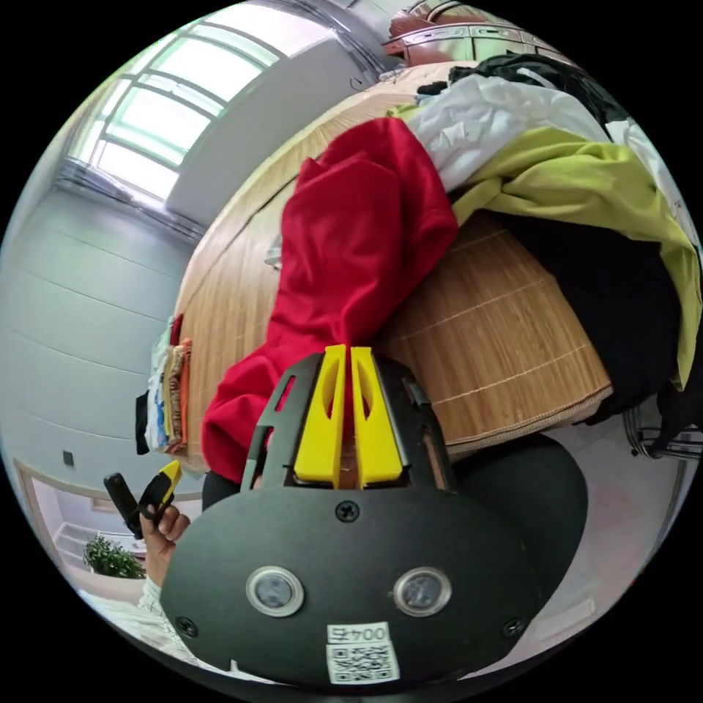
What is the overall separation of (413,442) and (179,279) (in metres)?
2.711

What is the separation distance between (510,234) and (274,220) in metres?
0.533

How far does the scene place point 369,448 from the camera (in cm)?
6.8

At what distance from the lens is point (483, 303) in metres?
0.163

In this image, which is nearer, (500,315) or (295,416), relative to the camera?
(295,416)

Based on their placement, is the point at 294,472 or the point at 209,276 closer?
the point at 294,472

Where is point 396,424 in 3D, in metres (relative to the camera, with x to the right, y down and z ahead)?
(0.016, 0.025, 0.076)

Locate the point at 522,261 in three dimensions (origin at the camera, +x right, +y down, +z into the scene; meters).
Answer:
(0.163, -0.095, 0.145)

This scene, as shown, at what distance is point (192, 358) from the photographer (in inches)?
24.19

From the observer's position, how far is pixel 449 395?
165mm

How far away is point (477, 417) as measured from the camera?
147 mm

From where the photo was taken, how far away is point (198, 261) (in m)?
1.039

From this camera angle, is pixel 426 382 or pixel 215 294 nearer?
pixel 426 382

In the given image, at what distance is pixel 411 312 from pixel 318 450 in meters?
0.171

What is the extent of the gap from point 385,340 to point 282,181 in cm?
72.9

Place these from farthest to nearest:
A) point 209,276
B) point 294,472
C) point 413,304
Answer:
1. point 209,276
2. point 413,304
3. point 294,472

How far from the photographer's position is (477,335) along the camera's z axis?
161 mm

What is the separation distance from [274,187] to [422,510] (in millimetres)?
897

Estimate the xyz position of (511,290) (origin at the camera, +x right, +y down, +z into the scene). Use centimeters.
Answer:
(14.4, -6.3, 14.9)

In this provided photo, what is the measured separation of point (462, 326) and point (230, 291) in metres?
0.574

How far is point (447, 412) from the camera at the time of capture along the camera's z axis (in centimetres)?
16.2

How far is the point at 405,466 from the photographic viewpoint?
0.204 feet

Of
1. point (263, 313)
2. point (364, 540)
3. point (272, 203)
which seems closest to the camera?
point (364, 540)
